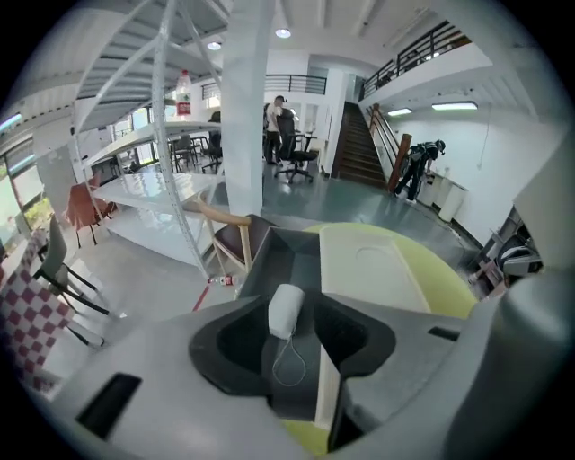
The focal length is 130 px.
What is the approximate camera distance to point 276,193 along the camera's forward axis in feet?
5.71

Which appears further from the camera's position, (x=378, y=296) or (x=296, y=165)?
(x=296, y=165)

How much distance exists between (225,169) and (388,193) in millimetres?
3014

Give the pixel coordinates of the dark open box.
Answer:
[290, 253]

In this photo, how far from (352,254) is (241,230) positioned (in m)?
0.38

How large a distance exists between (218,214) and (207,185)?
60.3 cm

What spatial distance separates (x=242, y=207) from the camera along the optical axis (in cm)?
106.0

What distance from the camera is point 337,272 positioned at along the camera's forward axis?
0.17 meters

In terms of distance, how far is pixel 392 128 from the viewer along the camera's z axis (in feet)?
13.05

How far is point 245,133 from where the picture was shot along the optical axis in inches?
29.09

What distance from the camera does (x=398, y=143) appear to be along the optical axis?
7.755ft

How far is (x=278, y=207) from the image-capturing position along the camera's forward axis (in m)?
1.45

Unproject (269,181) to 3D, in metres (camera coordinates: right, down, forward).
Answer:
(-0.298, -0.741, 2.083)

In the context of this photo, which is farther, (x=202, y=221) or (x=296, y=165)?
(x=296, y=165)

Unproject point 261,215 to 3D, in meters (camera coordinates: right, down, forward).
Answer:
(-0.262, -0.130, 1.306)

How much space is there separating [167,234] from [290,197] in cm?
145.9

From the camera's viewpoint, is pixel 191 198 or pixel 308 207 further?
pixel 308 207

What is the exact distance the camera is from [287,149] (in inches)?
74.90
